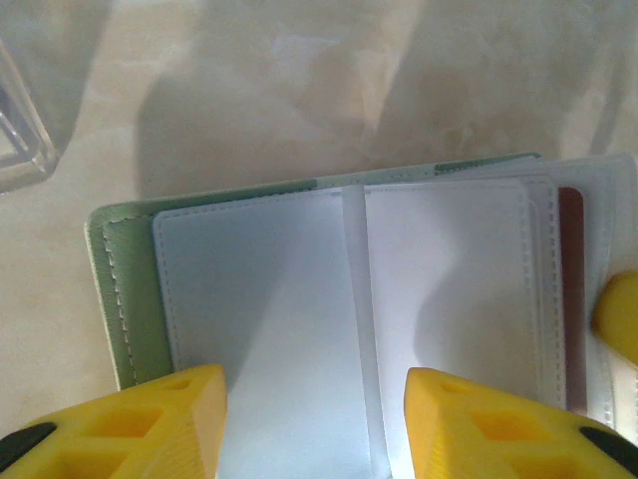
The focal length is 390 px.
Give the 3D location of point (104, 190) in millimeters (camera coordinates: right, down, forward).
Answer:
(-47, -12, 89)

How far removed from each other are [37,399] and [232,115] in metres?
0.080

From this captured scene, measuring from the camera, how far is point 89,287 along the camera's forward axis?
89 millimetres

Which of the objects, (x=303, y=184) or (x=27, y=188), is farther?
(x=303, y=184)

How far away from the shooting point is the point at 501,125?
0.150m

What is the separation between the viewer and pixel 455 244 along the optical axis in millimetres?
90

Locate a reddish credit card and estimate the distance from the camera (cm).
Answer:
(569, 289), 8.1 cm

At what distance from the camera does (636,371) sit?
0.258 feet

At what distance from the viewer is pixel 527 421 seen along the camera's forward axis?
68mm

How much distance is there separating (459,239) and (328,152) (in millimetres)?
47

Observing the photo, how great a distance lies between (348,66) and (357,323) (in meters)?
0.076

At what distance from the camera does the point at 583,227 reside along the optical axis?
0.254 ft

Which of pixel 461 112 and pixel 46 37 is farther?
pixel 461 112

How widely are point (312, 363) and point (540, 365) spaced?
0.056m

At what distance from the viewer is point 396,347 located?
4.34 inches

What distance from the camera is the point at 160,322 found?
9.6 cm

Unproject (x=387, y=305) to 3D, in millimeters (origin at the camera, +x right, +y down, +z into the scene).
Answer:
(21, 18, 110)
